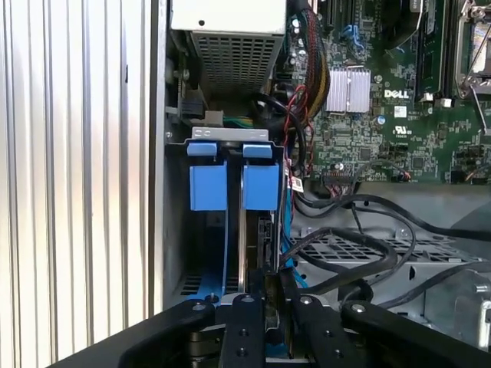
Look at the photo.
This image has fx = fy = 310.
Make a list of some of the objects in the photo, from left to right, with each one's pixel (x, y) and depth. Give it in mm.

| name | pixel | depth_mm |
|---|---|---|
| silver heatsink | [238, 44] | 178 |
| black cable | [270, 101] | 236 |
| black cable | [318, 204] | 311 |
| black cable | [332, 205] | 324 |
| silver heatsink | [350, 89] | 306 |
| black cable | [360, 170] | 311 |
| black cooling fan | [401, 19] | 253 |
| black cable | [408, 254] | 243 |
| green motherboard | [436, 142] | 319 |
| black cable | [479, 265] | 209 |

